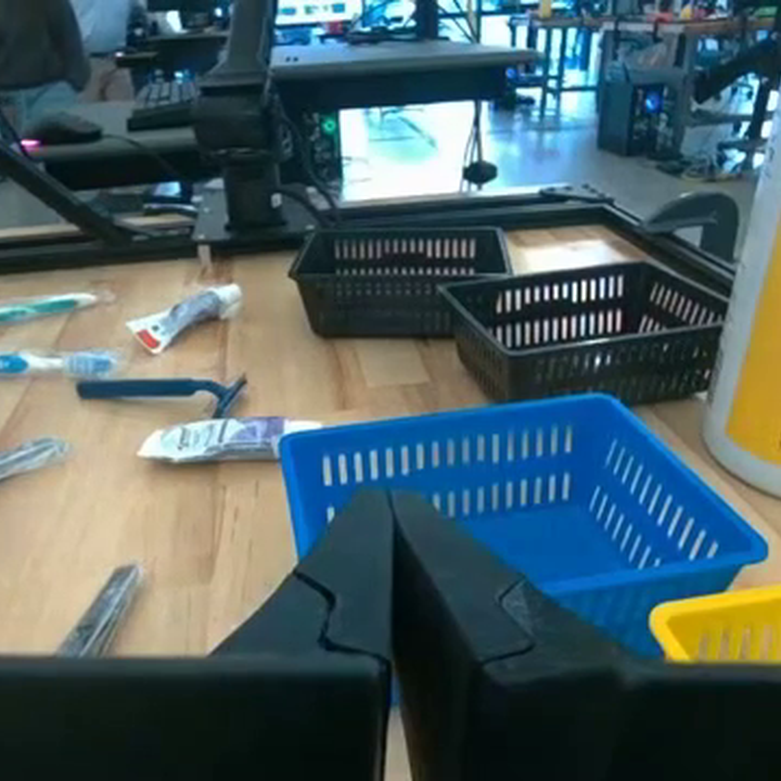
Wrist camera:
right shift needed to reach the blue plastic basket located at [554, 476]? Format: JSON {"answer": true}
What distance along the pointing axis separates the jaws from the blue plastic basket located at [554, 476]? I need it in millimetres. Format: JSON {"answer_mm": 197}
